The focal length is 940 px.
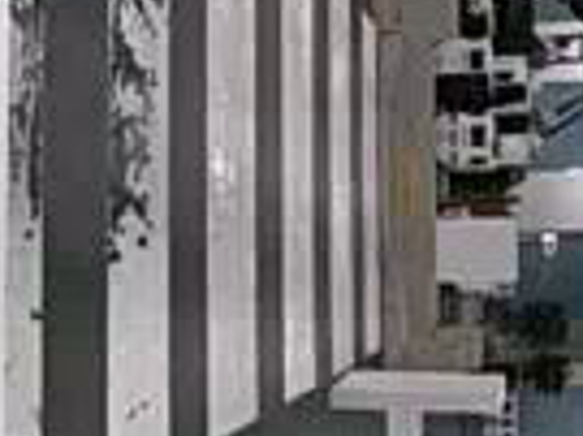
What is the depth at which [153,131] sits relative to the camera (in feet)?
9.168

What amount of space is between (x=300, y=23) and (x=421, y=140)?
342.5 centimetres

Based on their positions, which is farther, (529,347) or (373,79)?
(529,347)

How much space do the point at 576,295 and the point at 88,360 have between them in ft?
40.628

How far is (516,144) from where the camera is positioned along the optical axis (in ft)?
31.972

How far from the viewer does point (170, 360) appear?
288.3 cm

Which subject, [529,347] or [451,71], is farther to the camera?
[529,347]

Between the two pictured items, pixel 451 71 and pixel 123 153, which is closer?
pixel 123 153

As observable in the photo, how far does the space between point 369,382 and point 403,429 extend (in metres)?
2.354

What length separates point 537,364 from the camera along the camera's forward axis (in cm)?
1397.4

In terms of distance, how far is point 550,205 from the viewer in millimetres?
13847

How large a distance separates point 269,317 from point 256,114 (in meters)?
0.830

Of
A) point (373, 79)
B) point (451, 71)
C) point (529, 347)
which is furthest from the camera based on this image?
point (529, 347)

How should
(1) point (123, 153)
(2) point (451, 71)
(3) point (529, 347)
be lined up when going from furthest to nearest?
(3) point (529, 347)
(2) point (451, 71)
(1) point (123, 153)

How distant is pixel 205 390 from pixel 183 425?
194mm

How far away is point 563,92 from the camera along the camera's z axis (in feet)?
44.811

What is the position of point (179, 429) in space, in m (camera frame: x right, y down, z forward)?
(-0.336, 0.652, 2.949)

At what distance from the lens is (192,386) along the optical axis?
119.42 inches

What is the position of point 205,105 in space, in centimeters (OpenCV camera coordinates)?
(-27.9, -37.6, 319.2)

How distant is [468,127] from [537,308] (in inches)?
227.77

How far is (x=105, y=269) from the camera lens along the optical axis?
2.496 meters

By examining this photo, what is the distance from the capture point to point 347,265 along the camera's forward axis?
5.366m

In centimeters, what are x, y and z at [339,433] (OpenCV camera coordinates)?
(27.0, 117.7, 511.9)
